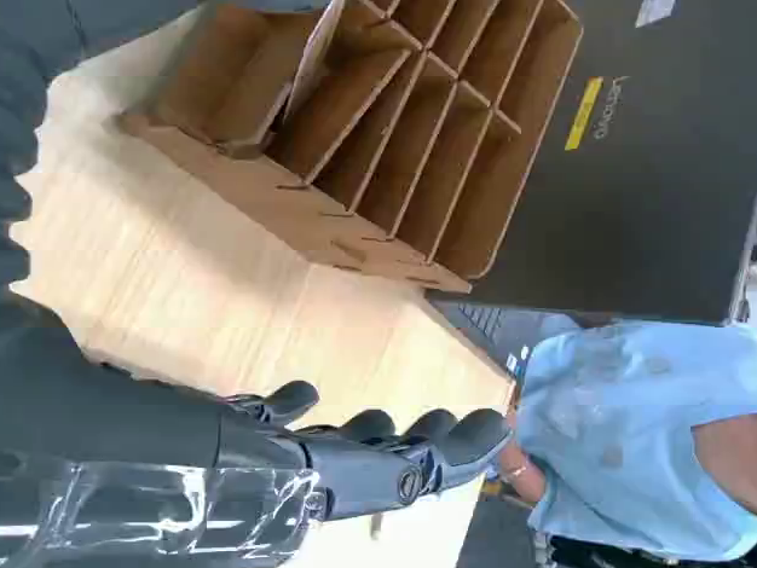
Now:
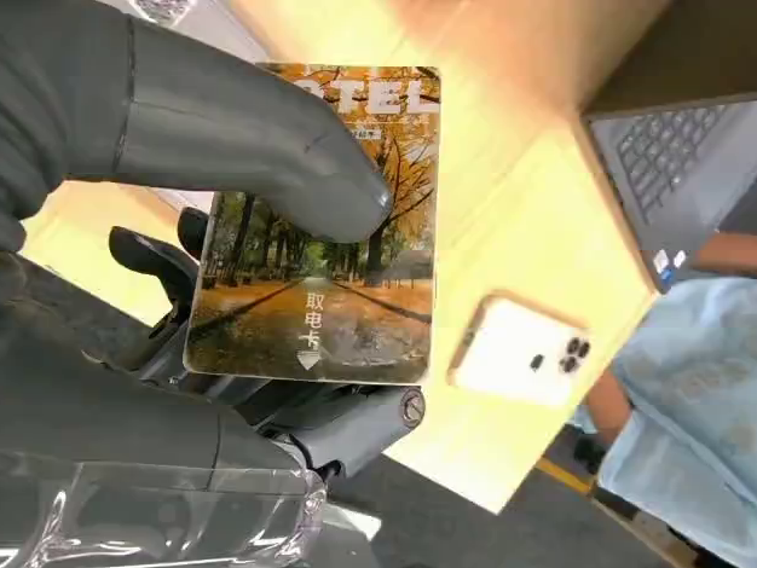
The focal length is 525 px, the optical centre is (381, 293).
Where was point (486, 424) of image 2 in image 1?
[421, 555]
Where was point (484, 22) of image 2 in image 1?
[333, 277]
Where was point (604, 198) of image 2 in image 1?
[460, 339]
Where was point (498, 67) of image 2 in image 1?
[353, 300]
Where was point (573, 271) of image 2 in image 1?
[453, 402]
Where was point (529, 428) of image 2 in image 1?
[455, 535]
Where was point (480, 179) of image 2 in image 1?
[363, 385]
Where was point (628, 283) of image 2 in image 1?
[496, 384]
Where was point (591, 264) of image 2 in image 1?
[465, 388]
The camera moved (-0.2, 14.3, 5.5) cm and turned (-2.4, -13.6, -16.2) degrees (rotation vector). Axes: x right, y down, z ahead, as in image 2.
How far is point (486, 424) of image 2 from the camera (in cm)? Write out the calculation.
Same point in image 1: (421, 555)
Lens distortion: small
With the camera's turn undone = (421, 555) rotated by (2.4, 13.6, 16.2) degrees = (473, 554)
Disparity in y = 554 - 424 = 130 px
Pixels from centre = 554 - 293 = 261 px
Depth = (focal length * move down - pixels from centre * move ahead) / disparity = (525 * 14.3 - 261 * 5.5) / 130 = (7507.5 - 1435.5) / 130 = 6072 / 130 = 46.7 cm
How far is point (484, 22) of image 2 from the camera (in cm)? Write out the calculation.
Same point in image 1: (333, 277)
Lens distortion: small
With the camera's turn undone = (333, 277) rotated by (2.4, 13.6, 16.2) degrees = (466, 260)
Disparity in y = 260 - 22 = 238 px
Pixels from centre = 260 - 293 = -33 px
Depth = (focal length * move down - pixels from centre * move ahead) / disparity = (525 * 14.3 - (-33) * 5.5) / 238 = (7507.5 - (-181.5)) / 238 = 7689 / 238 = 32.3 cm
